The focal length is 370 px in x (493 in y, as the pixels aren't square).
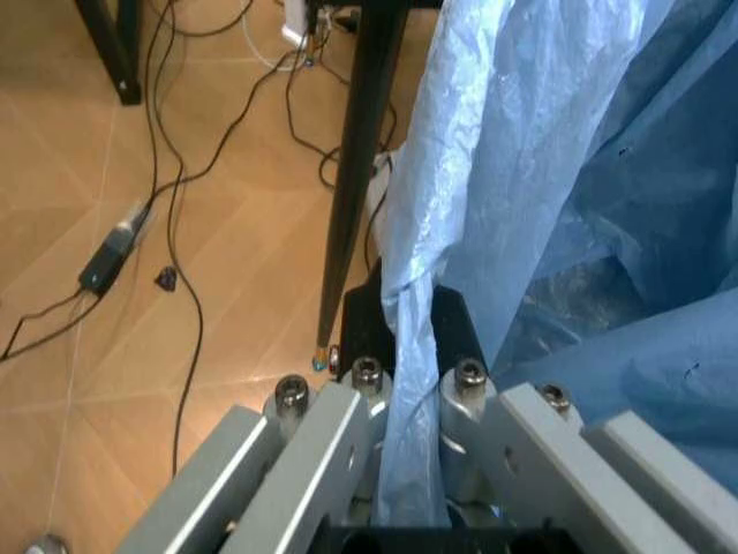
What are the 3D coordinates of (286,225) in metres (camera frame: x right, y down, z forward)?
(-0.222, -0.100, 0.999)

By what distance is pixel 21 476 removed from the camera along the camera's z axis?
0.745 meters

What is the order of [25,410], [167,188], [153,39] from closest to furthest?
[25,410], [167,188], [153,39]

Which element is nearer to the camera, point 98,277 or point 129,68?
point 98,277

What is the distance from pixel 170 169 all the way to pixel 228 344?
0.422m

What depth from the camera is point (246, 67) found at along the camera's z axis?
115.6 centimetres

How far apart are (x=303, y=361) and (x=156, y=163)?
58.8cm

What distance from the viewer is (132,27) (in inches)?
42.68

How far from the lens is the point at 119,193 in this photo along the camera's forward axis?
3.176 ft

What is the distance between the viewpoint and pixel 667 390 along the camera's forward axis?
15.1 cm

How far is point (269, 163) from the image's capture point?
1054mm

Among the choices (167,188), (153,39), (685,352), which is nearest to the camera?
(685,352)

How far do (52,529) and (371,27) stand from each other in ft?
3.019

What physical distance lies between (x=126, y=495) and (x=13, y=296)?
0.458 m

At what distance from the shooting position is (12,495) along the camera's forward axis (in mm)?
734

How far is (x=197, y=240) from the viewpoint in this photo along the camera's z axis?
95.3 centimetres

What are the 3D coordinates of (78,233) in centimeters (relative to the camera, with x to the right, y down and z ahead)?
(-73.0, -7.7, 92.1)

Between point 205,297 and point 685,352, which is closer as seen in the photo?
point 685,352

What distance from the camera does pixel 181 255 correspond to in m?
0.935

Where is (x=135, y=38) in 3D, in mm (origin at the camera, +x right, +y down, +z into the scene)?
(-692, -523, 1087)

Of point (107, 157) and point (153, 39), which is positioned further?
point (153, 39)

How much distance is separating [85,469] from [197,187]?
0.553 m

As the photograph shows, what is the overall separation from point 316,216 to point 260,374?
0.350 m
